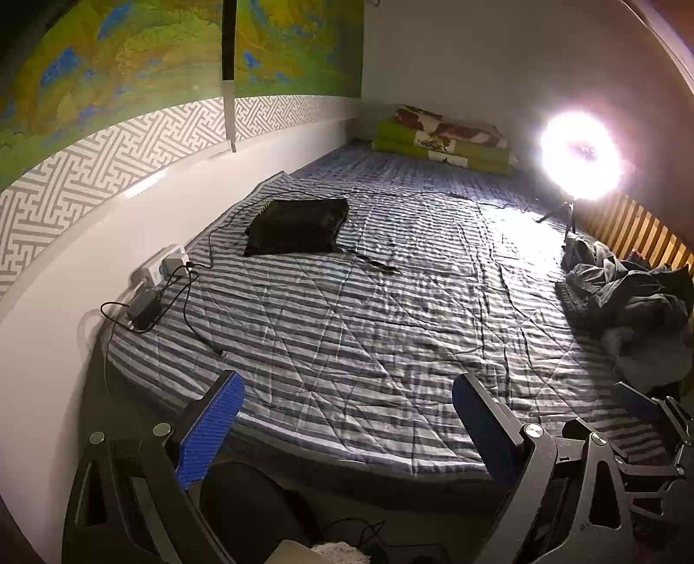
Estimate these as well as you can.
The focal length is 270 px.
Q1. At what distance from the camera does the surface at (x=228, y=151) appear?
A1. 68.6 cm

Q2. At what distance from the camera does the striped quilt at (x=369, y=313) appear?
A2. 45.2 cm

Q3. At what distance from the camera does the surface at (x=384, y=96) appear?
A3. 161.0 cm

Q4. At what distance from the camera does the surface at (x=357, y=330) appear?
A4. 42.2 cm

Q5. At what distance from the camera does the surface at (x=507, y=134) appear?
A5. 146.6 cm

Q6. At what distance from the camera does the surface at (x=245, y=425) appear?
A6. 28.5 cm

